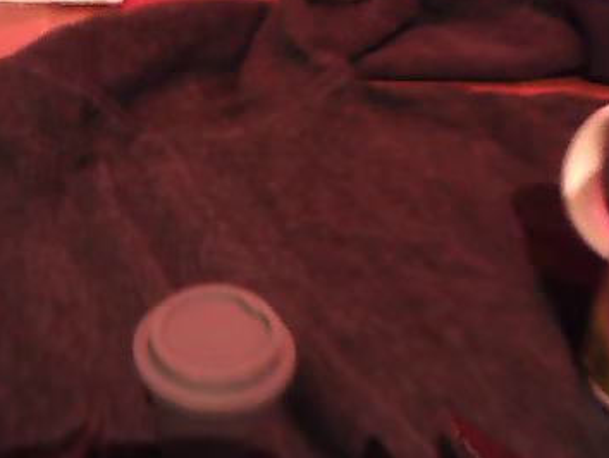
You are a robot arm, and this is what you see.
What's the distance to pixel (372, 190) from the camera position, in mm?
299mm
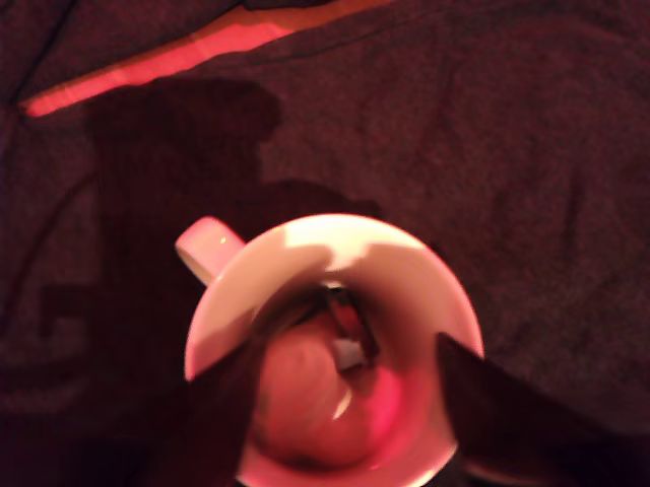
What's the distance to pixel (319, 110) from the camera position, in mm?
248mm
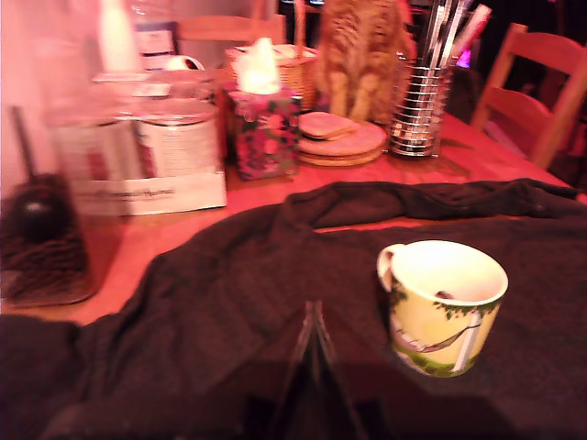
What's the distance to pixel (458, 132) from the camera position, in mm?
819mm
